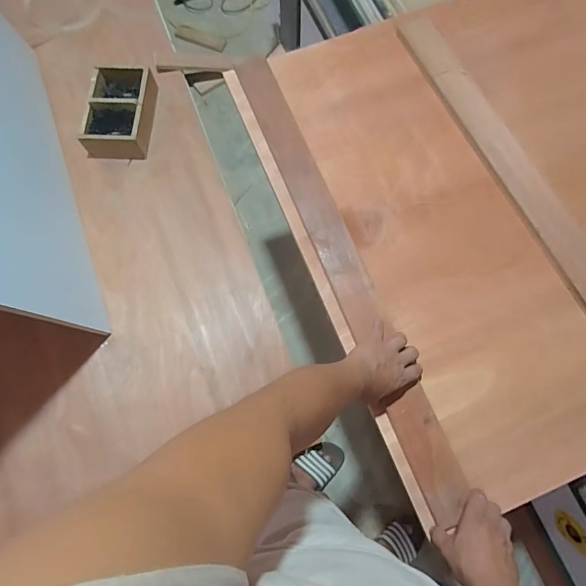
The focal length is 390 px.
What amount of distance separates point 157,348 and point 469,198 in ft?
3.39

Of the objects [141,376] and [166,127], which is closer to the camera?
[141,376]

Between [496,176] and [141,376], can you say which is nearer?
[496,176]

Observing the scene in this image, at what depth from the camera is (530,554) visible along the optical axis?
3.956 feet

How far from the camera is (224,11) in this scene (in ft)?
6.44

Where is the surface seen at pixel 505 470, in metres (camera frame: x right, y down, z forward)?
(0.350, 0.292, 0.636)

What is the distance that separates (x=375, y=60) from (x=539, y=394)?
77.5 cm

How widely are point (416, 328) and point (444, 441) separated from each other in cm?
19.6

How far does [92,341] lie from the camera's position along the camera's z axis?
131.0 cm

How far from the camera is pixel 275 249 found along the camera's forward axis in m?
1.57

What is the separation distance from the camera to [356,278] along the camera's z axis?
0.71 meters

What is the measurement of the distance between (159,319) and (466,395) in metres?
1.01

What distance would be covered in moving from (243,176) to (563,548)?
1602 mm

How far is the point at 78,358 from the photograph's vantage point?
4.285 feet

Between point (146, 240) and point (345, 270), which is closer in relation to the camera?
point (345, 270)

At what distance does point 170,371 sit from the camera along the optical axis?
126.6cm

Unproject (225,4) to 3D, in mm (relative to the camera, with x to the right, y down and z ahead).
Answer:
(-344, -1465, 1962)

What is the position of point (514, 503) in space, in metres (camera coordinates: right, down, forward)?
(0.351, 0.335, 0.614)

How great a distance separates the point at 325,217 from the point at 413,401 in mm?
367

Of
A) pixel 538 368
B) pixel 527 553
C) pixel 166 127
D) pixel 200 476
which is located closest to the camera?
pixel 200 476

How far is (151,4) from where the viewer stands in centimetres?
187.0

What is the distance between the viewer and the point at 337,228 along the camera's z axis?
28.78 inches

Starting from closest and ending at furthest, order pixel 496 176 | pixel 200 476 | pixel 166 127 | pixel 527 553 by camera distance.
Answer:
pixel 200 476, pixel 496 176, pixel 527 553, pixel 166 127
